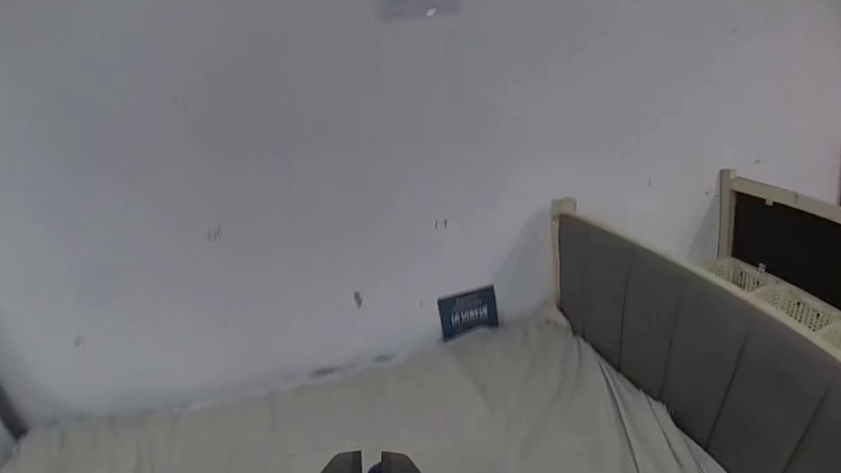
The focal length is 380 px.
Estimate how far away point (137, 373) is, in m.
1.096
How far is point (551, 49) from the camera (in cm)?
86.7
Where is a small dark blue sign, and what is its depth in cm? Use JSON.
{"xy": [462, 312], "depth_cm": 111.9}
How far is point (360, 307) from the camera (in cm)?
108.8
